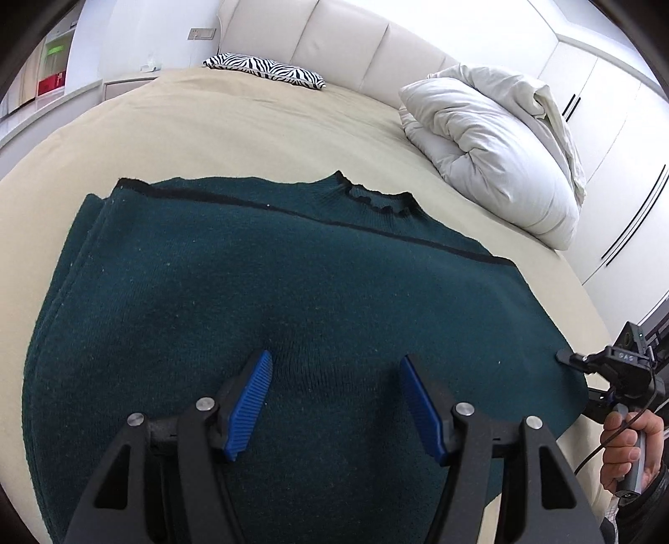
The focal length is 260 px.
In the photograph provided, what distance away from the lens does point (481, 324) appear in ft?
0.606

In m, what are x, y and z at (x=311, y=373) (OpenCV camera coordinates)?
(-0.011, 0.039, 0.116)

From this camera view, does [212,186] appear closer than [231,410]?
No

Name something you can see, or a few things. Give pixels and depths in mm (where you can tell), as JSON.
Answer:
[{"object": "zebra pillow", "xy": [267, 70]}, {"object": "beige bed", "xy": [208, 134], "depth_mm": 247}, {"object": "padded headboard", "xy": [334, 37]}, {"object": "dark green sweater", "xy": [272, 293], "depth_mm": 128}, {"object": "bunched white duvet", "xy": [494, 138], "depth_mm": 392}]

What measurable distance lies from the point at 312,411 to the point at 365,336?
50 millimetres

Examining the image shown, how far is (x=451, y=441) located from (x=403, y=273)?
13.2 cm

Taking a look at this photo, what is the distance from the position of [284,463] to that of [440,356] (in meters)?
0.110

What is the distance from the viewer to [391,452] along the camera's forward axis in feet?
0.346

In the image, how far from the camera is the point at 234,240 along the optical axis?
5.45 inches

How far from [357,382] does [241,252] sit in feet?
0.303

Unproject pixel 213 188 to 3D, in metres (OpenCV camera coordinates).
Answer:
(-0.093, -0.078, 0.171)

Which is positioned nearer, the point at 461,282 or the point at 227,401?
the point at 227,401

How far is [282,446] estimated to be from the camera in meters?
0.093

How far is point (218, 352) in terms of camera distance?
0.102m

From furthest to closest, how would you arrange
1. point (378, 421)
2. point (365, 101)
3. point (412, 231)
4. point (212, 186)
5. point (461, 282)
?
point (365, 101)
point (412, 231)
point (461, 282)
point (212, 186)
point (378, 421)

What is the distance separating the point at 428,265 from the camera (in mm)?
201

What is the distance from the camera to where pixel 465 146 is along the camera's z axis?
1.568 feet

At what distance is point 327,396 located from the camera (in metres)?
0.113
